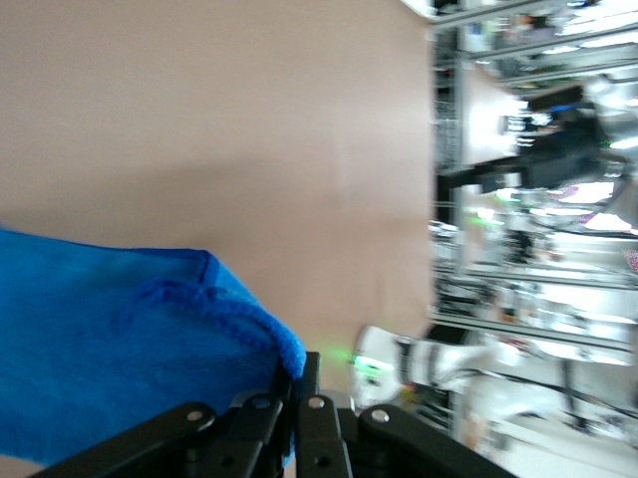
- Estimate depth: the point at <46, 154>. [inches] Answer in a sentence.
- Along the camera's viewing axis, the point at <46, 154> is 15.5 in out.
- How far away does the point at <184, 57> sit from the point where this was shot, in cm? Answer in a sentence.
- Seen from the camera, the point at <184, 57> lies at a depth of 53.2 cm.
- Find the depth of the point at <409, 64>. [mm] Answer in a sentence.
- In this image, the depth of the point at <409, 64> is roughly 1308 mm.
